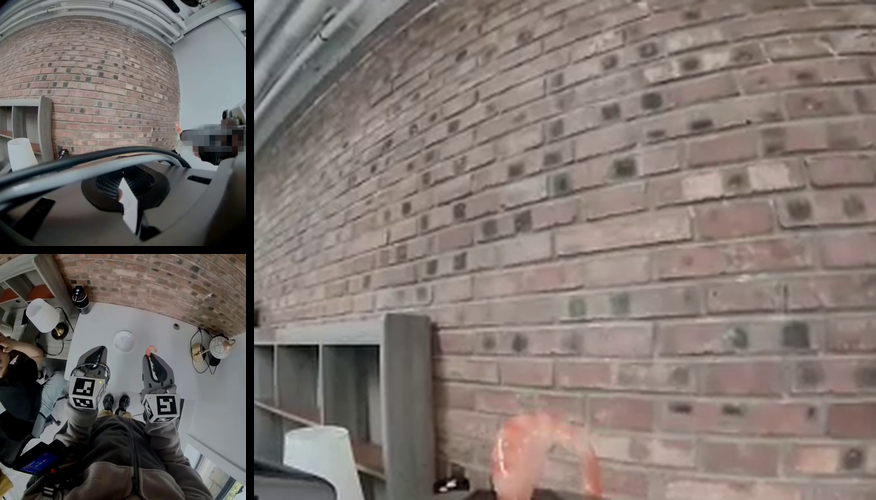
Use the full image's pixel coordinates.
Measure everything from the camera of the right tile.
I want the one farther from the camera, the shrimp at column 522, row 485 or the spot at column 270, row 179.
The spot at column 270, row 179.

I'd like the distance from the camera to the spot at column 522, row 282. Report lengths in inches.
25in.

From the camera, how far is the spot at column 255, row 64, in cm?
135cm.

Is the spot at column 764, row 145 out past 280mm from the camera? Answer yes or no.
Yes.

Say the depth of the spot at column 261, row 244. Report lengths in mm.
1377mm.

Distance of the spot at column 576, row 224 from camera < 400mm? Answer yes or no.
No.

